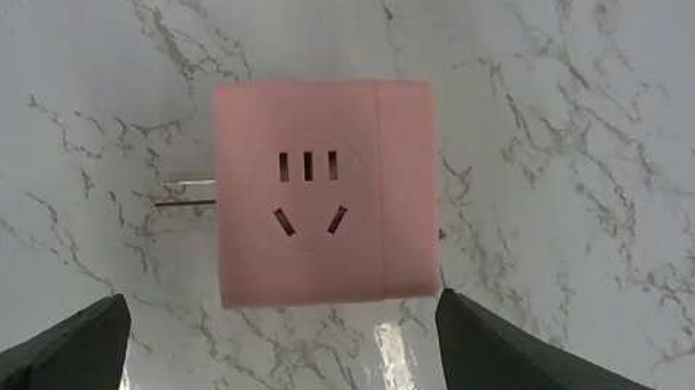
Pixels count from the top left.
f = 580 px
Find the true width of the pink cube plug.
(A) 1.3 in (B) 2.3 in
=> (B) 2.3 in
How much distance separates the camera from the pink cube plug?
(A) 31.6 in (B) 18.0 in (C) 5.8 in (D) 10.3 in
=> (C) 5.8 in
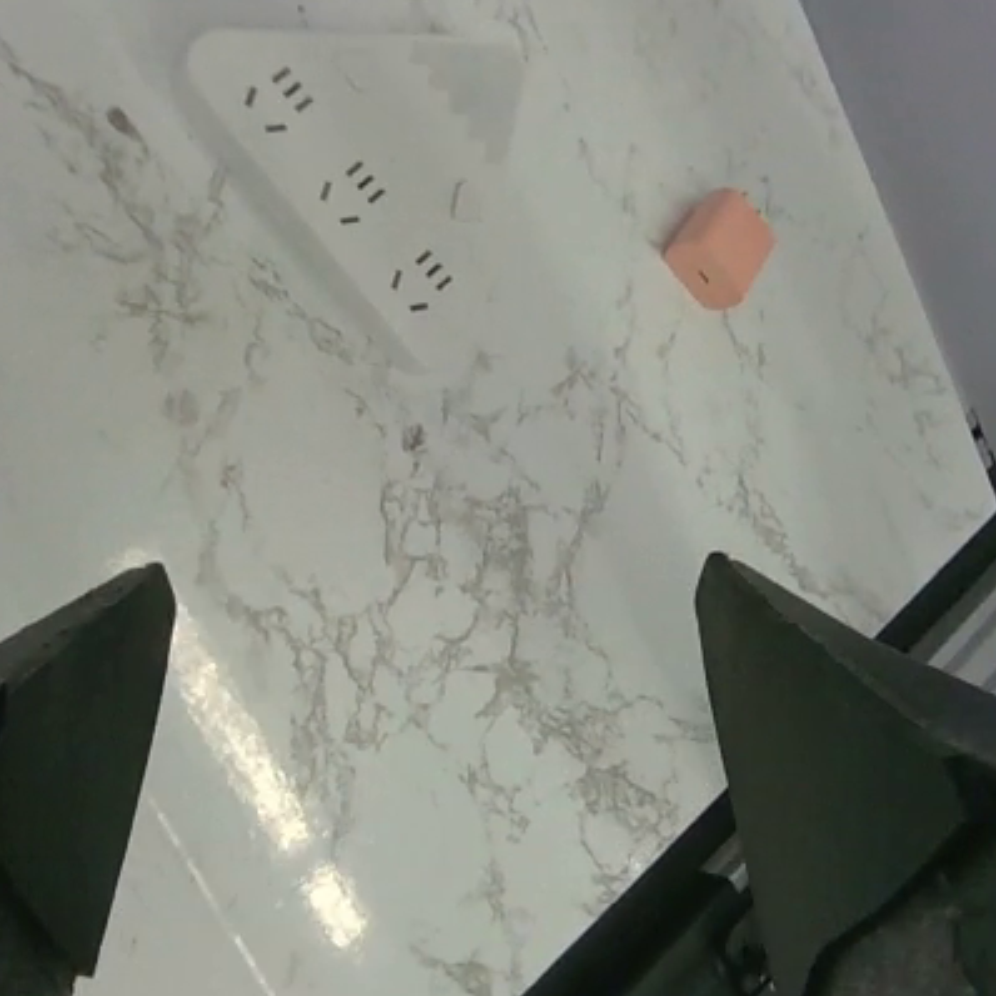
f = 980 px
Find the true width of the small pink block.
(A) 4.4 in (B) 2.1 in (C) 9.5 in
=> (B) 2.1 in
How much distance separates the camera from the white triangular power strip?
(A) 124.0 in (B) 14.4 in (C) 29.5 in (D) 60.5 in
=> (B) 14.4 in
